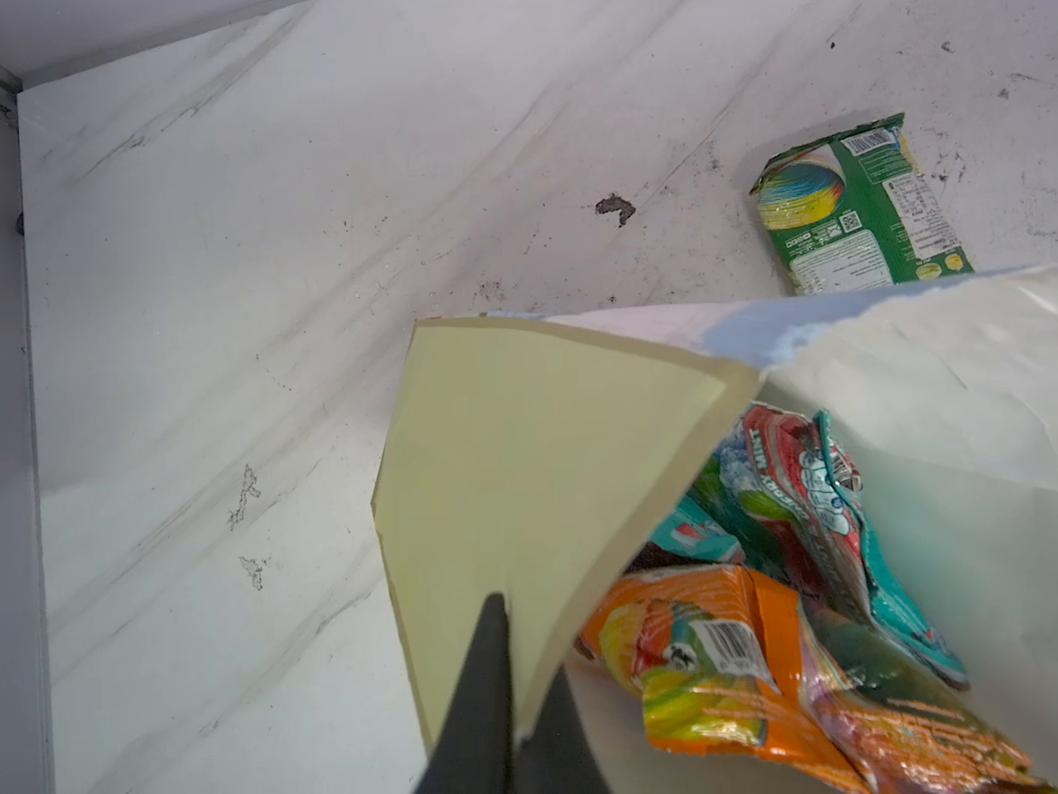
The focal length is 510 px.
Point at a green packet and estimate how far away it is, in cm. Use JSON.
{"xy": [857, 226], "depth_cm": 36.8}
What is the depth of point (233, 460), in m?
0.42
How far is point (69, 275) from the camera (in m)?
0.46
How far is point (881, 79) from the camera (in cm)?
42.5
